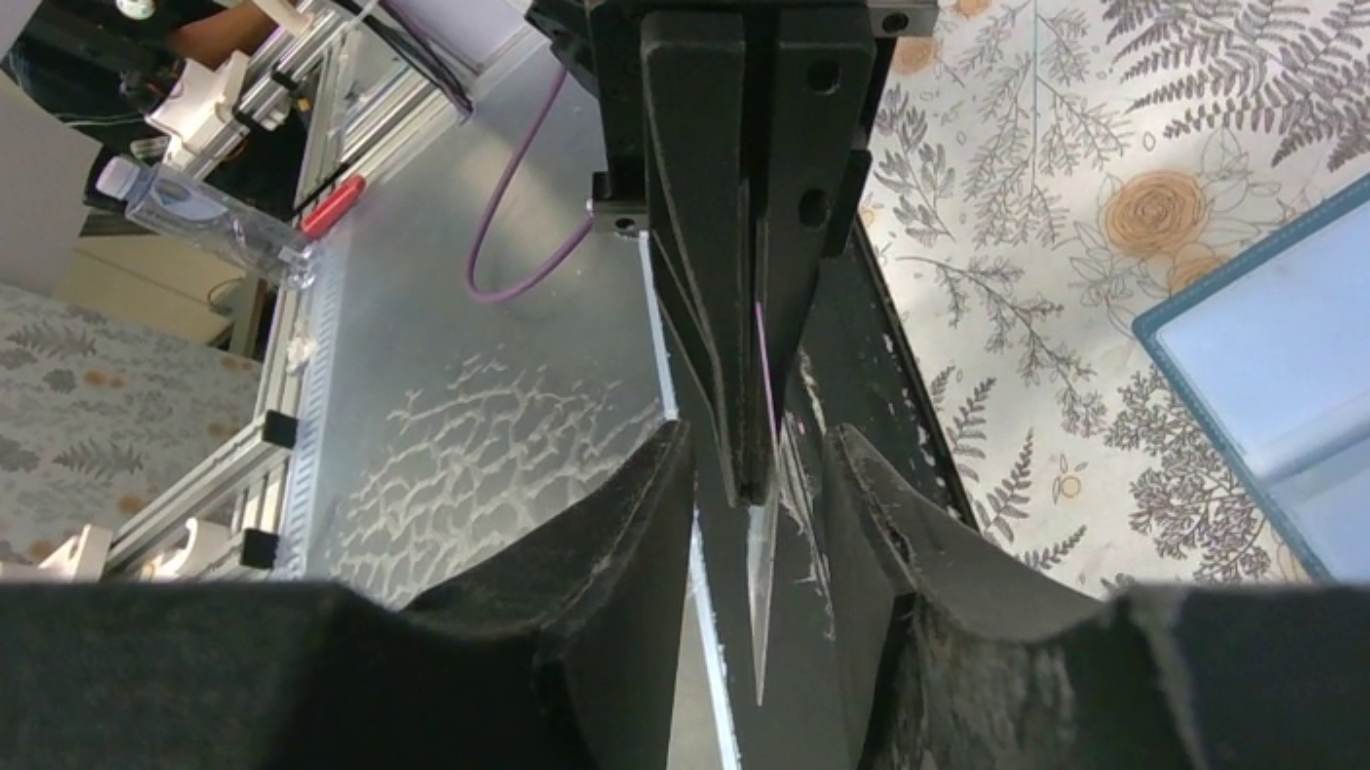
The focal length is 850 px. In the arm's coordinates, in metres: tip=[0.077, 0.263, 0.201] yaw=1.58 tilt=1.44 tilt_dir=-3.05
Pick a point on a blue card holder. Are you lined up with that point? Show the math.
Blue card holder: at (1365, 353)
Spot straight below the gripper: (1099, 628)
Error right in the picture ≈ 0.101 m
Error up in the picture ≈ 0.069 m
Picture right, in the arm's axes = (cos(yaw), sin(yaw)) = (cos(1.58), sin(1.58)) = (-0.009, 1.000)
Picture up, in the arm's axes = (-sin(yaw), cos(yaw)) = (-1.000, -0.009)
Move = error right × picture right + error up × picture up = 0.101 × (-0.009, 1.000) + 0.069 × (-1.000, -0.009) = (-0.070, 0.100) m
Goal = tip + move = (0.077, 0.263) + (-0.070, 0.100) = (0.007, 0.363) m
Length of the move = √((-0.070)² + 0.100²) = 0.122 m
Lined up (within 0.02 m)? 0.122 ≥ 0.02, so no
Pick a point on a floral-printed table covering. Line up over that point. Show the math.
Floral-printed table covering: at (1244, 22)
Spot straight below the gripper: (1099, 628)
Error right in the picture ≈ 0.109 m
Error up in the picture ≈ 0.230 m
Picture right, in the arm's axes = (cos(yaw), sin(yaw)) = (cos(1.58), sin(1.58)) = (-0.009, 1.000)
Picture up, in the arm's axes = (-sin(yaw), cos(yaw)) = (-1.000, -0.009)
Move = error right × picture right + error up × picture up = 0.109 × (-0.009, 1.000) + 0.230 × (-1.000, -0.009) = (-0.231, 0.107) m
Goal = tip + move = (0.077, 0.263) + (-0.231, 0.107) = (-0.154, 0.370) m
Length of the move = √((-0.231)² + 0.107²) = 0.255 m
Already lined up (within 0.02 m)? 0.255 ≥ 0.02, so no
